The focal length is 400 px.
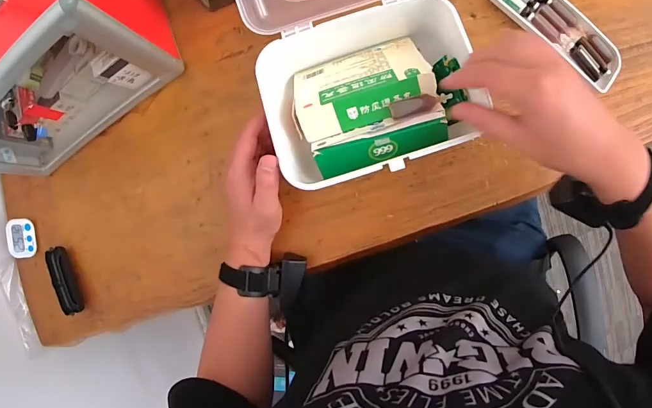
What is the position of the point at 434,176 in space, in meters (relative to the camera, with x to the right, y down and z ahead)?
(0.131, -0.032, 0.465)

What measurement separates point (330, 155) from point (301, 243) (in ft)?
0.465

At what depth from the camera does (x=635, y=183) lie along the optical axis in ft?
0.799

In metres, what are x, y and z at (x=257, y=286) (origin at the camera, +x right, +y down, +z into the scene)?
(-0.080, 0.096, 0.446)

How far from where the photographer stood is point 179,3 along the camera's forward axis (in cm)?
51.2

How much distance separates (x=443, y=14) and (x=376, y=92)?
0.110 metres

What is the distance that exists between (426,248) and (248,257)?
10.81 inches

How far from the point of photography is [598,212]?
0.948 ft

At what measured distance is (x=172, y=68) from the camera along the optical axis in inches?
18.86

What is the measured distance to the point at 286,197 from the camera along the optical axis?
0.497m

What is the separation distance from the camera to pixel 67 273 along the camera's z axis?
0.537m

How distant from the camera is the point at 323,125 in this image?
1.302ft

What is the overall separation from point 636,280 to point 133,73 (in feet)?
2.122

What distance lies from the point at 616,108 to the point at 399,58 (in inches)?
12.55

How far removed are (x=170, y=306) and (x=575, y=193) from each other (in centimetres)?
52.7

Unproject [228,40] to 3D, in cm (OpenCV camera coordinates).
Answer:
(-14.0, -21.7, 49.7)

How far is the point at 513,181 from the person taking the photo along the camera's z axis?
0.448m

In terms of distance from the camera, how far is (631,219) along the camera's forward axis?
0.865ft
